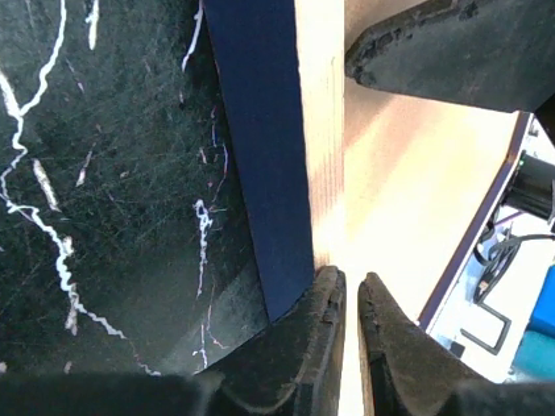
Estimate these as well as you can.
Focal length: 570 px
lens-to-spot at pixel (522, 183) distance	59 centimeters.
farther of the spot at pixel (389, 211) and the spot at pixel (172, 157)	The spot at pixel (389, 211).
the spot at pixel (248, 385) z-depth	7 centimeters.
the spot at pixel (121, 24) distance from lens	9 centimeters.
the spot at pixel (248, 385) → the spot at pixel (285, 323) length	3 centimeters.
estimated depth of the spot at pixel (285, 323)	10 centimeters.
